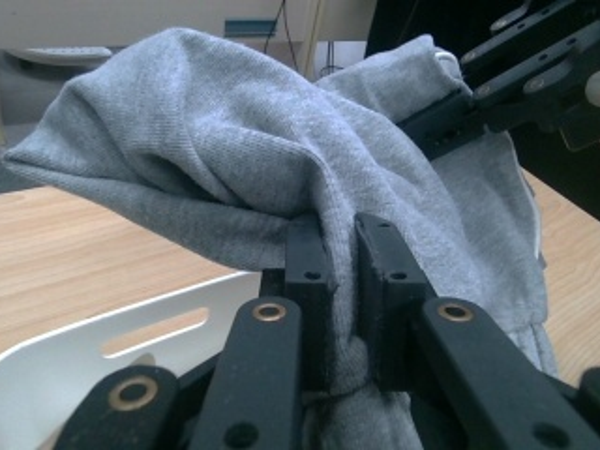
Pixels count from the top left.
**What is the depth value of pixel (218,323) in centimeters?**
Around 28.9 cm.

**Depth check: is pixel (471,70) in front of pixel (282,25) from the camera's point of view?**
Yes.

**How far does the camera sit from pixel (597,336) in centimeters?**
Around 41.8 cm.

